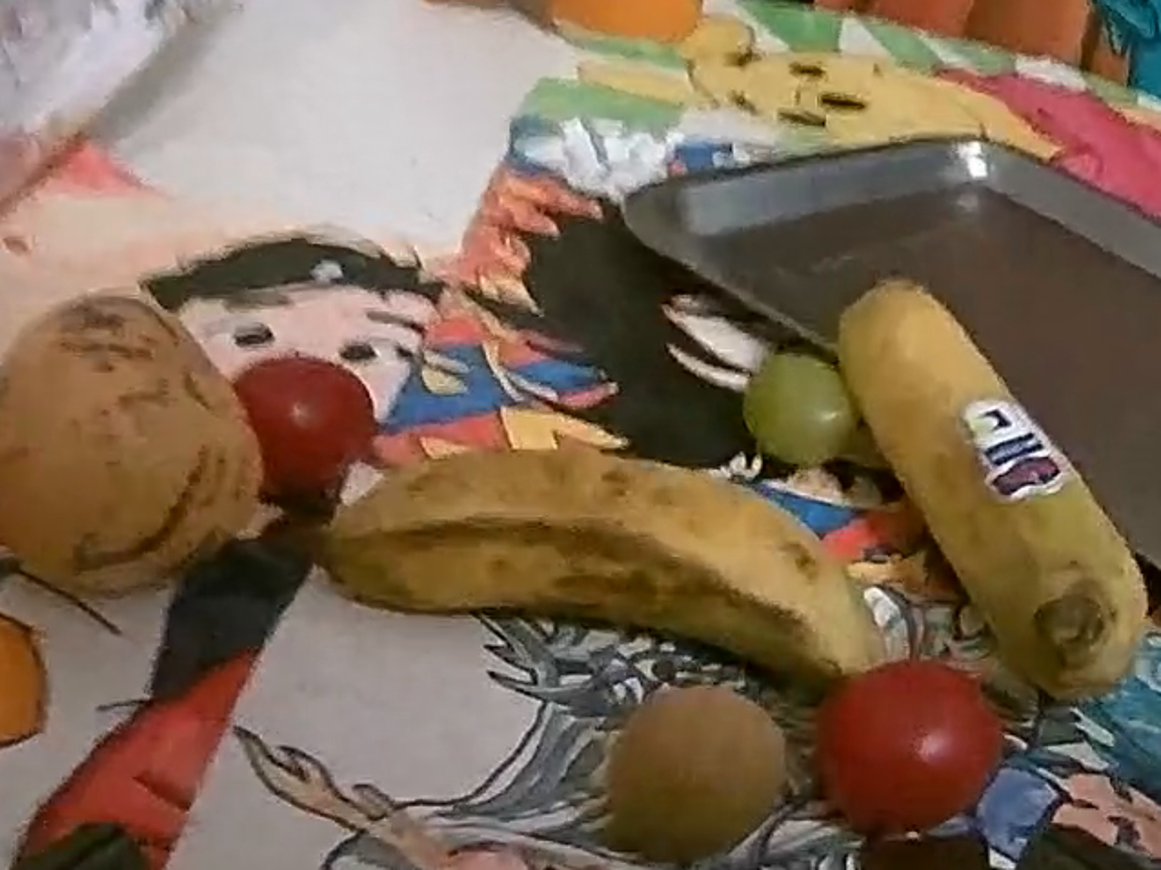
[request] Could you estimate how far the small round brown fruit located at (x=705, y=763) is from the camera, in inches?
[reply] approximately 8.0 in
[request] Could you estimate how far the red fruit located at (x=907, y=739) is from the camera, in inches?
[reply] approximately 8.4 in
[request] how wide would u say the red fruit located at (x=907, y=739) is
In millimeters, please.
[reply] approximately 31 mm
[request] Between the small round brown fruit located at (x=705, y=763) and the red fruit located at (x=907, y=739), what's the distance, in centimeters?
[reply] approximately 3.5 cm
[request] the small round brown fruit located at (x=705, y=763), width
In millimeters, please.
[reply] approximately 28 mm
